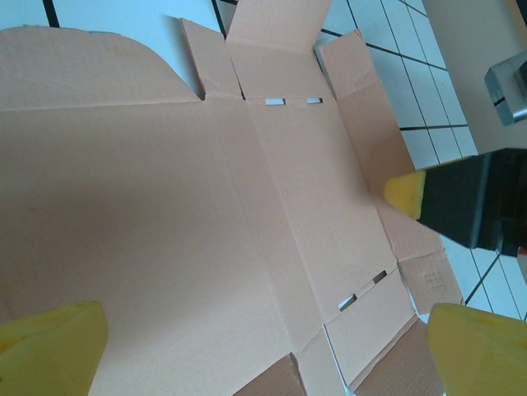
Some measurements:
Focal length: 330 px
The sideways correction needed to align the end effector with the cardboard located at x=233, y=235 is 17 mm to the left.
The gripper's remaining advance to be level with the cardboard located at x=233, y=235 is 79 mm.
